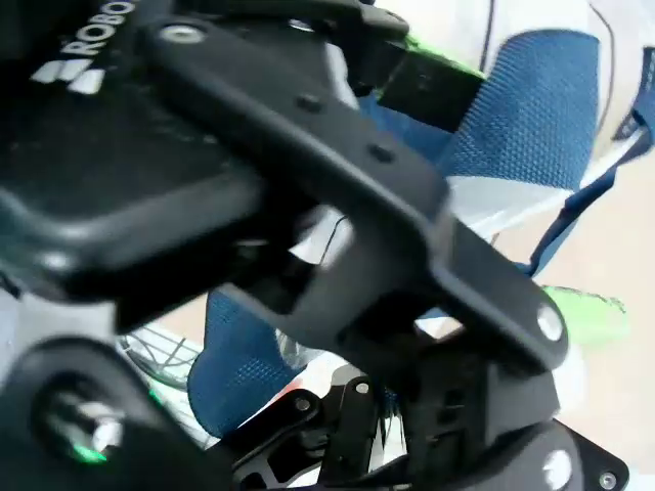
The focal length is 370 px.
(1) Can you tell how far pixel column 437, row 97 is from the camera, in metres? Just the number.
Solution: 0.106
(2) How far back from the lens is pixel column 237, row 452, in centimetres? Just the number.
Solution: 8.2
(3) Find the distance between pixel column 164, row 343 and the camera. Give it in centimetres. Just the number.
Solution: 52.2
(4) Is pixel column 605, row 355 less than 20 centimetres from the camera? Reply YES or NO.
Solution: NO.
